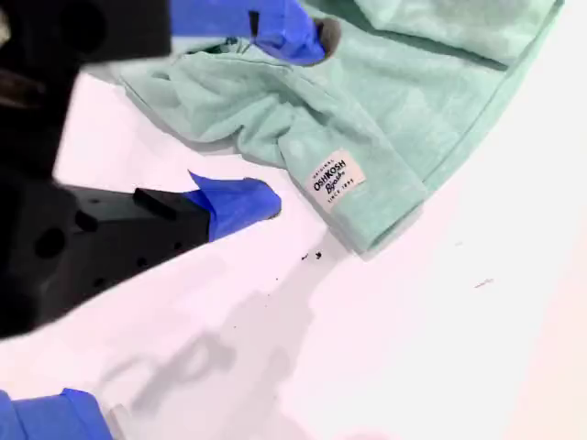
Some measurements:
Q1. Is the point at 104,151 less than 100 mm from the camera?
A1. no

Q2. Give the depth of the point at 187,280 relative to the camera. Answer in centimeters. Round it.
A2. It's 19 cm away.

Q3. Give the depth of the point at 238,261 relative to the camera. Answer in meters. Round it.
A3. I'd say 0.19 m.

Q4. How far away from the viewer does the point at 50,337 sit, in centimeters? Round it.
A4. I'd estimate 21 cm.

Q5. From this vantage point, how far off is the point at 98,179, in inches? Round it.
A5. Estimated at 9 in.

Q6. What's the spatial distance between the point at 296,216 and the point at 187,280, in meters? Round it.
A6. My estimate is 0.06 m.

